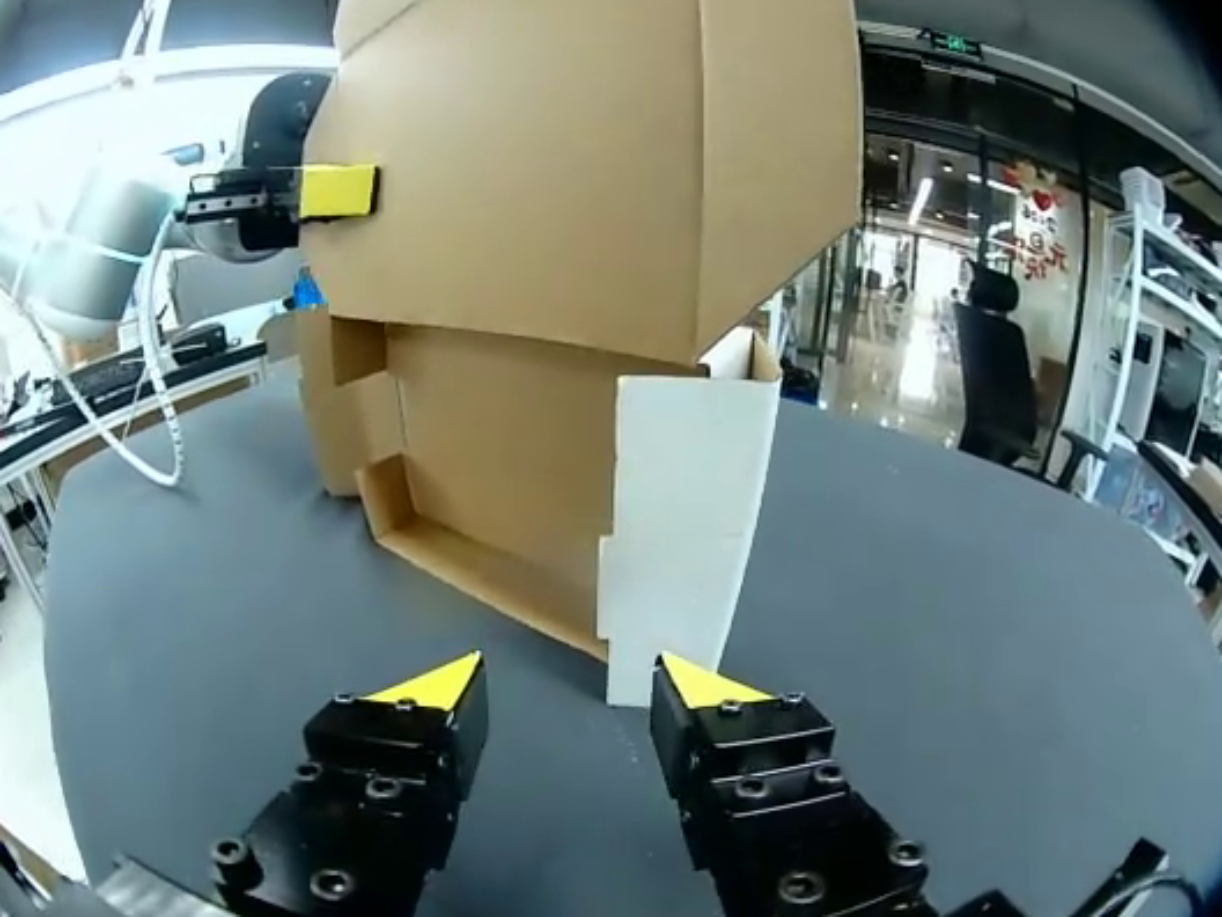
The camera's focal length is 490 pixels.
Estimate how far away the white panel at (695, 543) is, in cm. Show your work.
Actual span ≈ 4.1 cm
Endpoints: (609, 534), (749, 550)
Span in pixels = sqrt((749 - 609)^2 + (550 - 534)^2) = 141 px
Distance from the camera = focal length * actual span / span in pixels = 490 * 4.1 / 141 = 14.2 cm
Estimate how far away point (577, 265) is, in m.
0.122
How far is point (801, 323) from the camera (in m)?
2.358
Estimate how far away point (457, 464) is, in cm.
25.3
